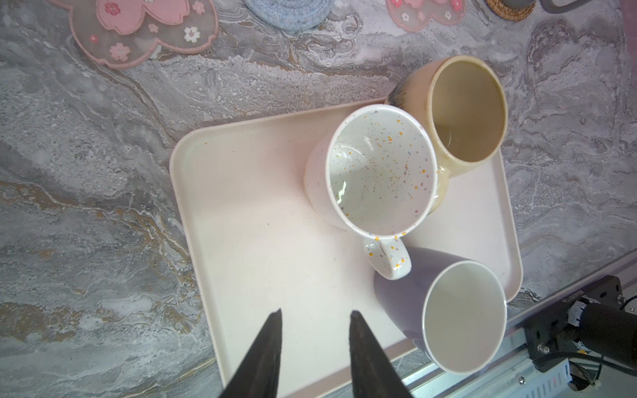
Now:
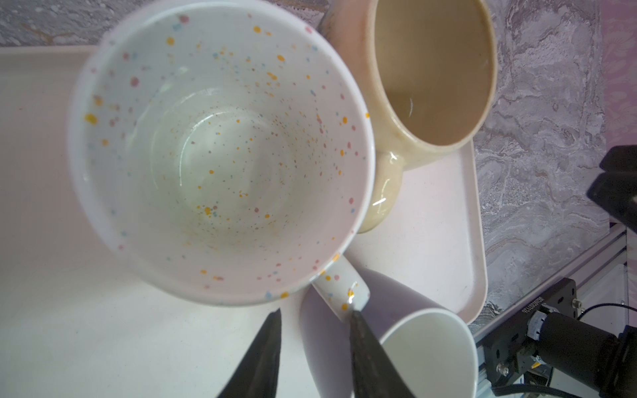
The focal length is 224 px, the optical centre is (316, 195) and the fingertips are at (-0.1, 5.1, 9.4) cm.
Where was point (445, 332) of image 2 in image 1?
[478, 281]
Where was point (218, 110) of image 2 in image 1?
[342, 144]
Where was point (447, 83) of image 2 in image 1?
[475, 121]
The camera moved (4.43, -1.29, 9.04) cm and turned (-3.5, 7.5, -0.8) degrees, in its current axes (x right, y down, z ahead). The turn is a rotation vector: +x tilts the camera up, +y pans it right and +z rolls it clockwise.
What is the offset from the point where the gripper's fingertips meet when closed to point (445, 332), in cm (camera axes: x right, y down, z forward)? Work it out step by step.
Same point in image 1: (478, 281)
Lens distortion: small
Without the rotation = (478, 281) rotated by (3.5, -7.5, 0.8) degrees = (433, 261)
Parallax in y = 261 − 332 = -71 px
Pixels from centre = 261 − 195 = 66 px
Depth = (focal length × move down − pixels from centre × move ahead) ÷ parallax = (224 × (-1.29) − 66 × 9.04) ÷ (-71) = (-288.96 − 596.64) ÷ (-71) = -885.6 ÷ (-71) = 12.5 cm
Right of the camera ≈ 7.3 cm
Down from the camera ≈ 7.2 cm
From the fingertips = (right, down, depth) − fingertips = (7.3, 7.2, 12.5) − (-0.1, 5.1, 9.4) = (7.4, 2.1, 3.1) cm
Is that point where the fingertips would close? no
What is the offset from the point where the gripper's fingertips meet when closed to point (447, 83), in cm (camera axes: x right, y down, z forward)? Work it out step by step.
Same point in image 1: (475, 121)
Lens distortion: small
Without the rotation = (475, 121) rotated by (3.5, -7.5, 0.8) degrees = (438, 114)
Parallax in y = 114 − 83 = 31 px
Pixels from centre = 114 − 195 = -81 px
Depth = (focal length × move down − pixels from centre × move ahead) ÷ parallax = (224 × (-1.29) − (-81) × 9.04) ÷ 31 = (-288.96 − (-732.24)) ÷ 31 = 443.28 ÷ 31 = 14.3 cm
Right of the camera ≈ 8.4 cm
Down from the camera ≈ -6.7 cm
From the fingertips = (right, down, depth) − fingertips = (8.4, -6.7, 14.3) − (-0.1, 5.1, 9.4) = (8.5, -11.8, 4.9) cm
Is that point where the fingertips would close? no
